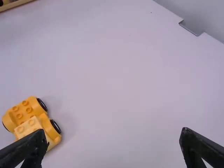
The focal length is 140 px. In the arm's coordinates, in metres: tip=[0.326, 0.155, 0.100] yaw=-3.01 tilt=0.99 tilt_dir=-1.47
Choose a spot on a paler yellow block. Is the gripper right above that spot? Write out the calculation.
Paler yellow block: pixel (29, 127)
Going straight down, the gripper lands at: (110, 153)
Error right in the picture ≈ -0.116 m
Error up in the picture ≈ 0.029 m
Picture right, in the arm's axes = (cos(yaw), sin(yaw)) = (cos(-3.01), sin(-3.01)) = (-0.991, -0.131)
Picture up, in the arm's axes = (-sin(yaw), cos(yaw)) = (0.131, -0.991)
Move = error right × picture right + error up × picture up = -0.116 × (-0.991, -0.131) + 0.029 × (0.131, -0.991) = (0.119, -0.014) m
Target = tip + move = (0.326, 0.155) + (0.119, -0.014) = (0.445, 0.141) m
Length of the move = √(0.119² + (-0.014)²) = 0.120 m
Lined up (within 0.02 m)? 0.120 ≥ 0.02, so no
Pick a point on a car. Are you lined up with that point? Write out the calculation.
Car: pixel (25, 111)
Going straight down, the gripper lands at: (110, 153)
Error right in the picture ≈ -0.137 m
Error up in the picture ≈ 0.058 m
Picture right, in the arm's axes = (cos(yaw), sin(yaw)) = (cos(-3.01), sin(-3.01)) = (-0.991, -0.131)
Picture up, in the arm's axes = (-sin(yaw), cos(yaw)) = (0.131, -0.991)
Move = error right × picture right + error up × picture up = -0.137 × (-0.991, -0.131) + 0.058 × (0.131, -0.991) = (0.143, -0.040) m
Target = tip + move = (0.326, 0.155) + (0.143, -0.040) = (0.469, 0.115) m
Length of the move = √(0.143² + (-0.040)²) = 0.148 m
Lined up (within 0.02 m)? 0.148 ≥ 0.02, so no
